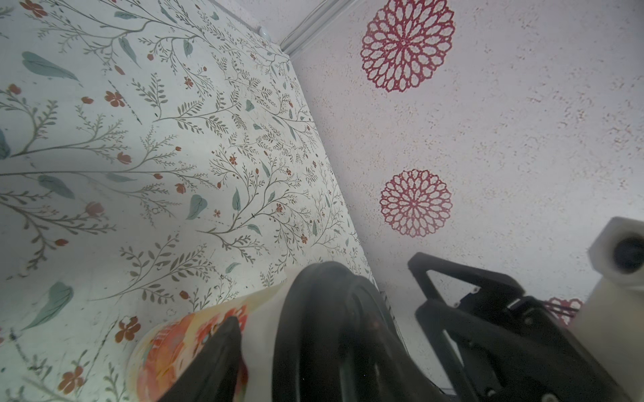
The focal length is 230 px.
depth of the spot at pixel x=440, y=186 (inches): 22
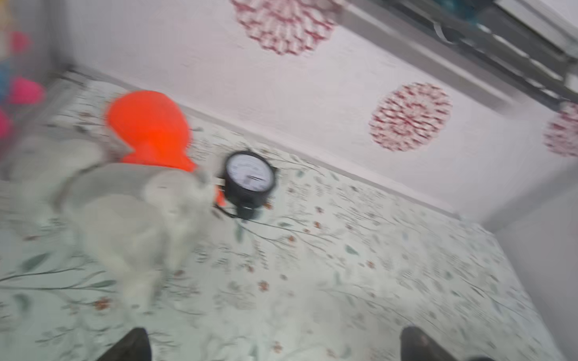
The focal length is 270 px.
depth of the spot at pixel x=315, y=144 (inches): 26
